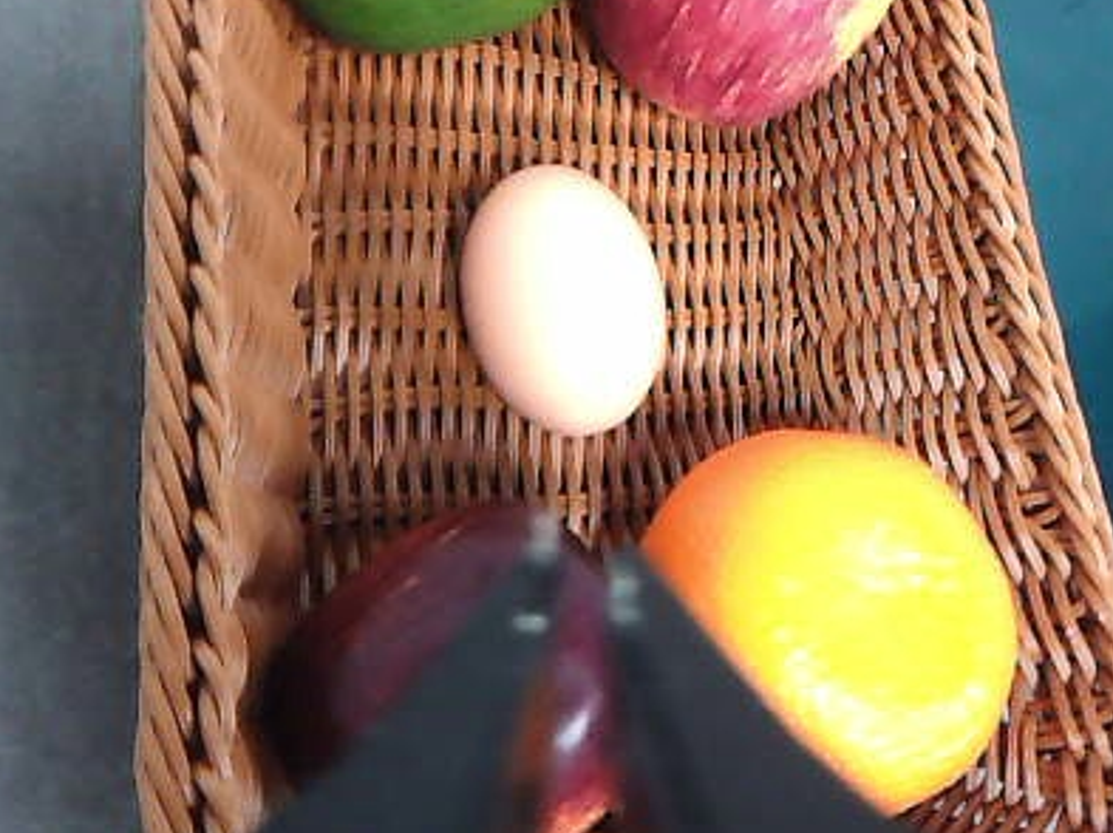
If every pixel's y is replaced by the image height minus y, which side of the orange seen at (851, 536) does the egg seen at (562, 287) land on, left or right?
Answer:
left
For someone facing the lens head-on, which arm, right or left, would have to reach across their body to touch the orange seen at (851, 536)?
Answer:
right
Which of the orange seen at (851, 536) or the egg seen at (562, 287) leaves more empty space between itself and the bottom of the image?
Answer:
the egg
